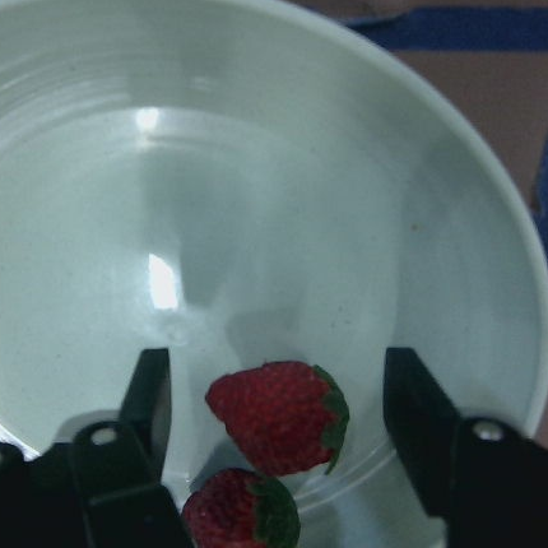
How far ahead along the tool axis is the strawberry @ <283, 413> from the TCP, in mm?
5 millimeters
